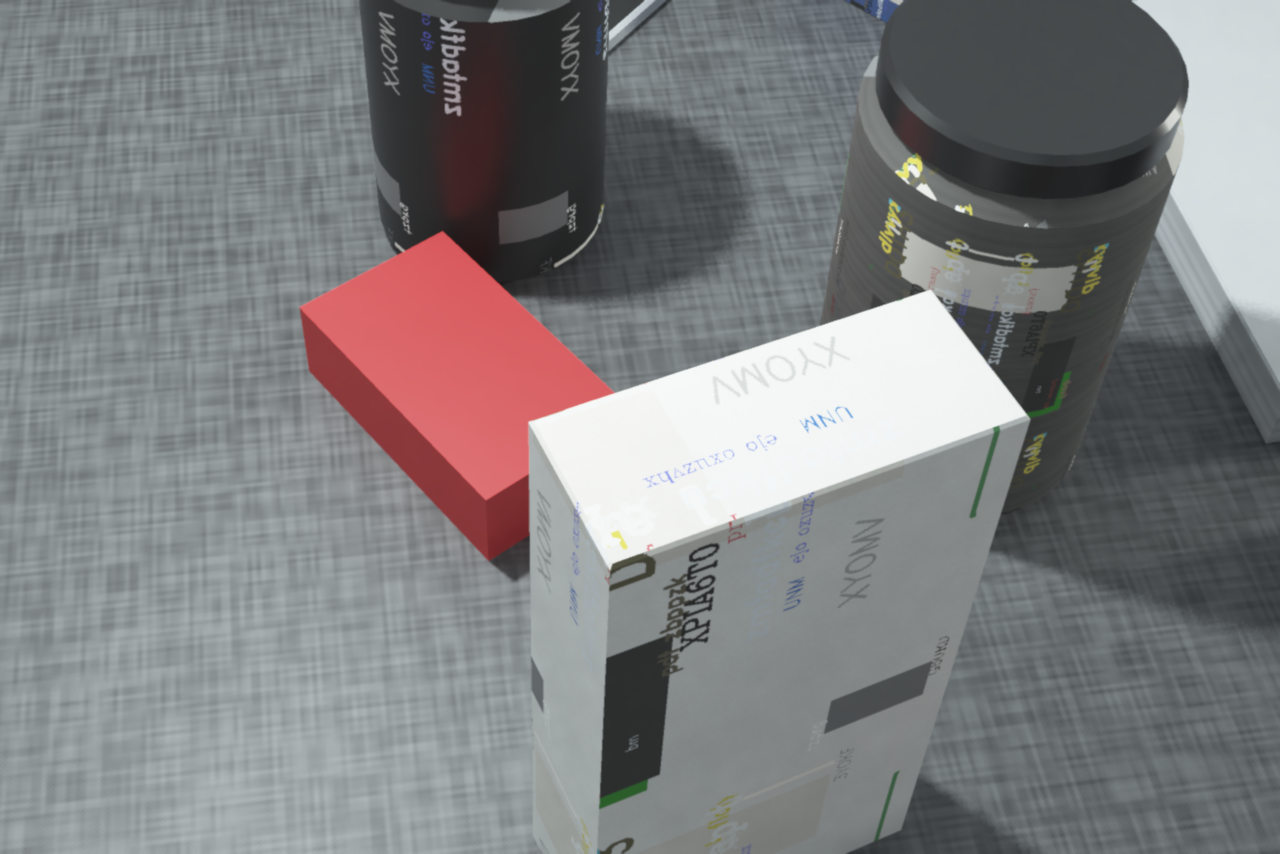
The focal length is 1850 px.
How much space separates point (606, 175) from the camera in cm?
67.1

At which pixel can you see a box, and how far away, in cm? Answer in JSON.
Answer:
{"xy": [760, 587], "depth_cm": 37.4}

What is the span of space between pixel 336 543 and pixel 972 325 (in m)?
0.202

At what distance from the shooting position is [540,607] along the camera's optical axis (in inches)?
16.03

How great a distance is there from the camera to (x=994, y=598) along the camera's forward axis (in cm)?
55.9

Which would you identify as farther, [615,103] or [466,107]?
[615,103]

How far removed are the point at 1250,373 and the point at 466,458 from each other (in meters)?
0.259

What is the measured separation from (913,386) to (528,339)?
0.222 metres

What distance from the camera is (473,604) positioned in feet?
1.804

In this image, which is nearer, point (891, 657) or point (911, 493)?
point (911, 493)

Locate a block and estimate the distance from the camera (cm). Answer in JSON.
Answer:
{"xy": [446, 381], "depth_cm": 56.5}

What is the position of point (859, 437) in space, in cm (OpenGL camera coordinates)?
(4.3, -0.2, -36.6)

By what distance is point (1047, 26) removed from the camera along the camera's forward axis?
49.4 centimetres

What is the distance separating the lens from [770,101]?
2.298 feet

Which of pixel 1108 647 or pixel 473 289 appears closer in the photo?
pixel 1108 647

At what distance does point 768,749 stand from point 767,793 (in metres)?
0.023

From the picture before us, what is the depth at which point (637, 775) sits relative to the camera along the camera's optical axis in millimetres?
412

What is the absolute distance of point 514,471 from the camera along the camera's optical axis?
544 mm

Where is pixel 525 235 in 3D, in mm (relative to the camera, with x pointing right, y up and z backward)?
(-38, 63, -612)
